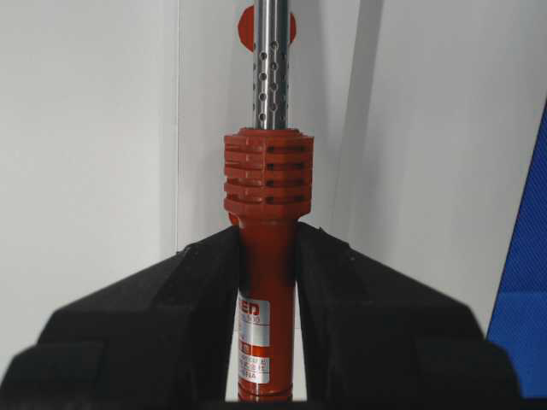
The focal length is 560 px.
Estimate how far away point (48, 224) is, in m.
0.21
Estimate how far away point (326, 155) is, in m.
0.21
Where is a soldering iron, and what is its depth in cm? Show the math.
Position in the image: (266, 282)
Endpoints: (224, 200), (310, 200)
Size in the image = 310 − 224 = 86 px
Real size ≈ 2.4 cm
Distance = focal length × real size ÷ size in the image = 560 × 2.4 ÷ 86 = 15.6 cm
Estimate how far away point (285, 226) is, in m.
0.15
